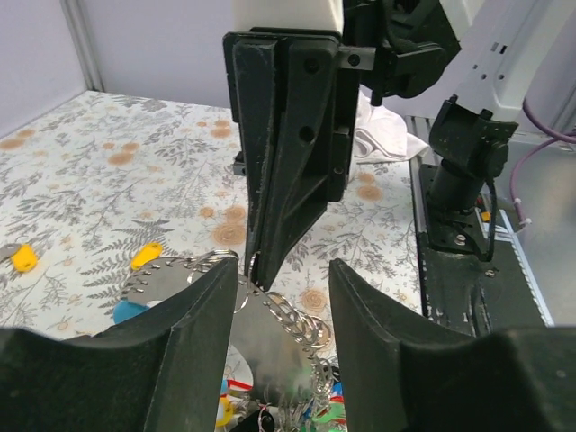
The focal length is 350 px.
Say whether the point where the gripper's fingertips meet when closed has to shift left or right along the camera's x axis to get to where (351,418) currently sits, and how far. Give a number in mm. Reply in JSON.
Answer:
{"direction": "right", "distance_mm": 22}

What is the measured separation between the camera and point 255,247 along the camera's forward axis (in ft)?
0.575

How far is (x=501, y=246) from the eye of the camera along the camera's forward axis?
0.441 m

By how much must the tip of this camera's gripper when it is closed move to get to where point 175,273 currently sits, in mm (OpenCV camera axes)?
(-53, 8, 25)

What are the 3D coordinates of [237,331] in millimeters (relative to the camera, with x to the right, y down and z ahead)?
(-29, 61, 192)

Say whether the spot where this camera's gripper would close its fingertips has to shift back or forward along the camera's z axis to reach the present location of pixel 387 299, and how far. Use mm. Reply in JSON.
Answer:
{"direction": "back", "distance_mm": 49}

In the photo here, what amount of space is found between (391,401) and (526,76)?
417mm

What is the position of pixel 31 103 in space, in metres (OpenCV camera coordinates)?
(-0.511, -0.232, 0.683)

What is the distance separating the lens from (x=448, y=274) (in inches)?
15.93

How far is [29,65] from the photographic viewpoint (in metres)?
0.666

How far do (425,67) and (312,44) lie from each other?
0.467 ft

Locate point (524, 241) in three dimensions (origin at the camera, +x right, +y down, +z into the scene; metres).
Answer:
(0.306, 0.028, 0.453)

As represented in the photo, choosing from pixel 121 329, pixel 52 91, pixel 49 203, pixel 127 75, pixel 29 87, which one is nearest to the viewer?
pixel 121 329

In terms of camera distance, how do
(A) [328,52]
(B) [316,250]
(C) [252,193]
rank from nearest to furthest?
(A) [328,52], (C) [252,193], (B) [316,250]

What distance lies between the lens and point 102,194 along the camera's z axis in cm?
49.3

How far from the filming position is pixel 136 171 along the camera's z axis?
0.541 metres

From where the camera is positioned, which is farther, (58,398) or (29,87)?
(29,87)

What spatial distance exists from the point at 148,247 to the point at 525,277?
44.2cm

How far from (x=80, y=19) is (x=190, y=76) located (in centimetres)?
25.3

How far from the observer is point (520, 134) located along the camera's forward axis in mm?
691

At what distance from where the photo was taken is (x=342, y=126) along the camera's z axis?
20.4 centimetres

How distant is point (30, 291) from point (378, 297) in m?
0.401

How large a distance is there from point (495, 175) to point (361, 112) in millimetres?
253

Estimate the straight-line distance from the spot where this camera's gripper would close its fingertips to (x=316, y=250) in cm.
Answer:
28.2

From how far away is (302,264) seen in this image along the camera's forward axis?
16.15 inches

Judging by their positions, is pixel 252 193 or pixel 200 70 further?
pixel 200 70

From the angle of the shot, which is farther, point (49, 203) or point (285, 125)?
point (49, 203)
